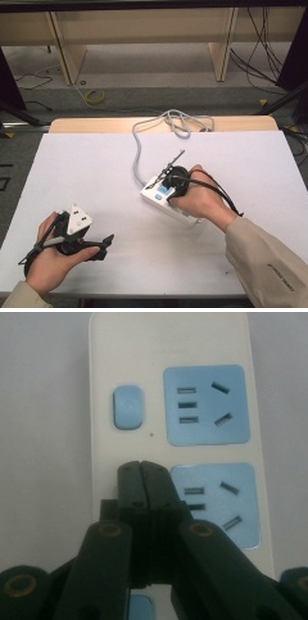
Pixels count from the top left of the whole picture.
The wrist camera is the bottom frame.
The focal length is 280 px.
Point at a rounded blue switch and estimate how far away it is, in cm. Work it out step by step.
Location: (130, 408)
Opposite edges: (128, 385), (128, 429)
Size in pixels = 429 - 385 = 44 px
Real size ~ 1.9 cm
Distance from the camera = focal length * real size / size in pixels = 280 * 1.9 / 44 = 12.1 cm
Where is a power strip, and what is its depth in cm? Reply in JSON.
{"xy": [171, 434], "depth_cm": 11.5}
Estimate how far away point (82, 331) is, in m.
0.153
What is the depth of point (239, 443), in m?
0.114
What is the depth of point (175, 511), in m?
0.075
